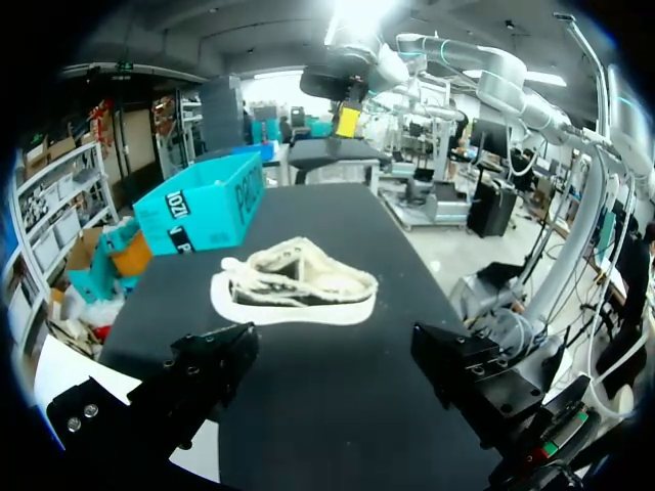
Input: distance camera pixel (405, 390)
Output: 22 cm
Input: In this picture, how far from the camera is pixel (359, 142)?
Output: 199 cm
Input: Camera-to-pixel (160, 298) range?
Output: 33 cm
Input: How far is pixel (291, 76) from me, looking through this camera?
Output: 354 cm
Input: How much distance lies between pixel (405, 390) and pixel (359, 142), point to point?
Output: 219 cm
